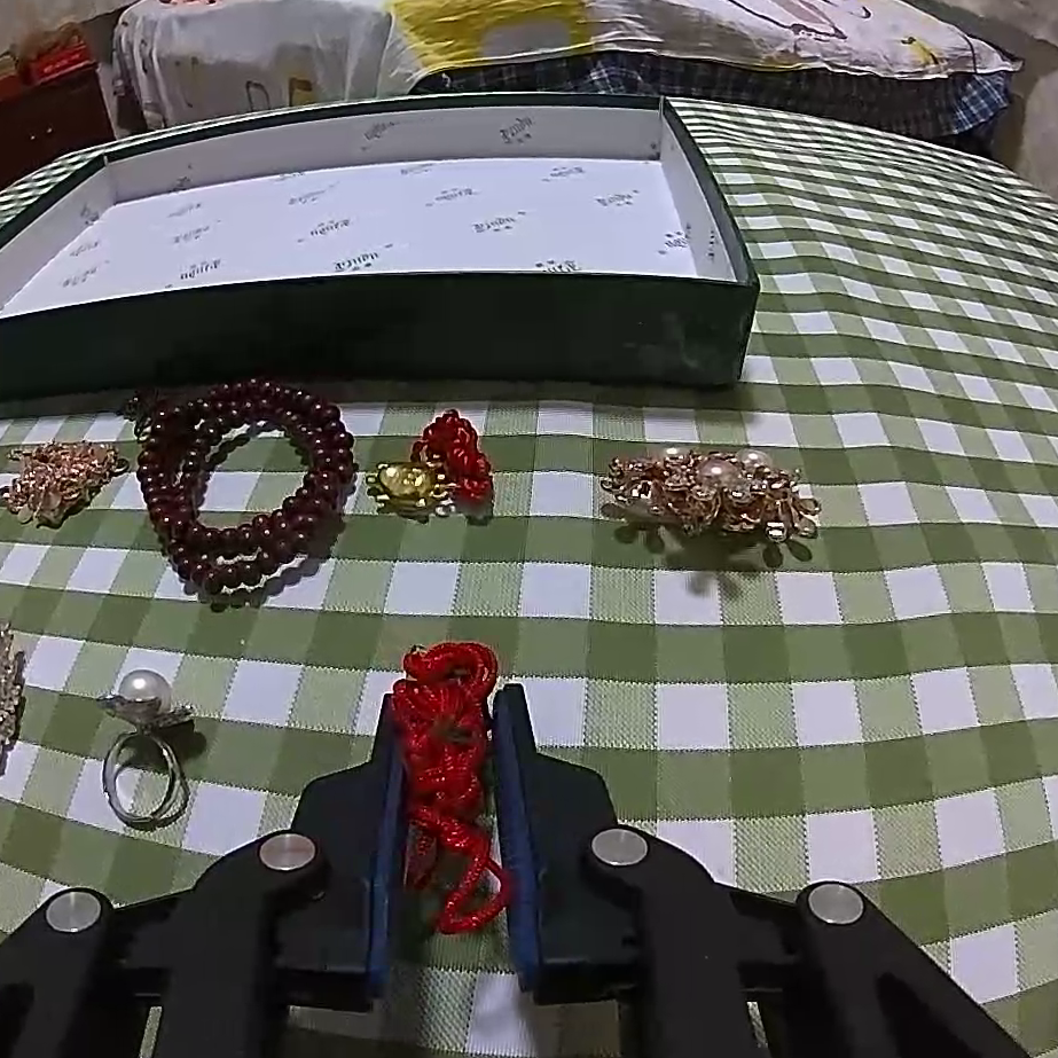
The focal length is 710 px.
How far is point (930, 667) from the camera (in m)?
0.124
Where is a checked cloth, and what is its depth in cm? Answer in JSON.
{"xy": [1020, 566], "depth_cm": 13.5}
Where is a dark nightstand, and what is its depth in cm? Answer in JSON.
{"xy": [59, 117], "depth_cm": 161.5}
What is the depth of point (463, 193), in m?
0.295
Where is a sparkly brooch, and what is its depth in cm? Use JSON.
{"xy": [689, 490], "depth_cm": 14.4}
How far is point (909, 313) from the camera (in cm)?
21.3
